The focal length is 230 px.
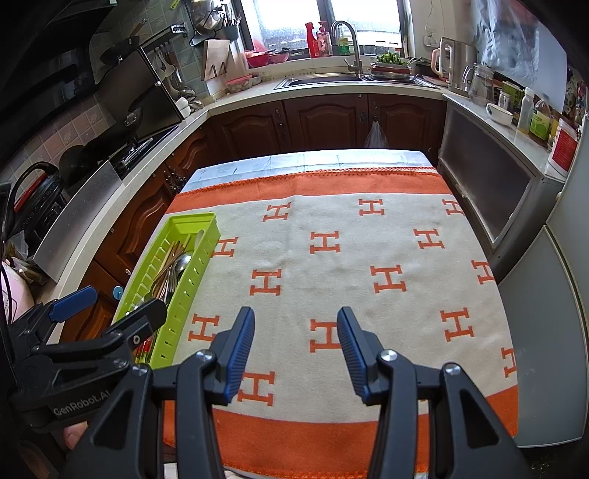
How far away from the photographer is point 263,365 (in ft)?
0.810

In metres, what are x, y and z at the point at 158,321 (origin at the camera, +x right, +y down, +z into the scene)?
(-0.088, 0.044, 0.121)

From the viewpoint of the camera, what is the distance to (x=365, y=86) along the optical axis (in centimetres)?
70.0

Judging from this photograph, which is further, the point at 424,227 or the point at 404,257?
the point at 424,227

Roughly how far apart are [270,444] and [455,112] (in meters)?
1.119

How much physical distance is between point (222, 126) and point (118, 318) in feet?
3.109

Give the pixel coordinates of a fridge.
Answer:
(567, 295)

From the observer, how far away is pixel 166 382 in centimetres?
6.6

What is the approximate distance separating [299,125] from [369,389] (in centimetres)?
102.7

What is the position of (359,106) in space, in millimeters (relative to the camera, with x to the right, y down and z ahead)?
(270, -628, 782)

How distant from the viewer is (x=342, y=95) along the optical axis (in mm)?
755

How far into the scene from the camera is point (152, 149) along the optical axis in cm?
61.5

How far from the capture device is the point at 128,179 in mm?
489

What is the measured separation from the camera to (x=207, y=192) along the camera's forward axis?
1.672 feet

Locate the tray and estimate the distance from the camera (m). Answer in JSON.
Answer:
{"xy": [191, 265], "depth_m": 0.316}

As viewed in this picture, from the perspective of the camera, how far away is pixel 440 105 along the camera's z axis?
67.5 centimetres

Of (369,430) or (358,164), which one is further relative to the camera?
(358,164)

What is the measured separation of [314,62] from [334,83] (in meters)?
0.517

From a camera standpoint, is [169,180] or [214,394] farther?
[169,180]
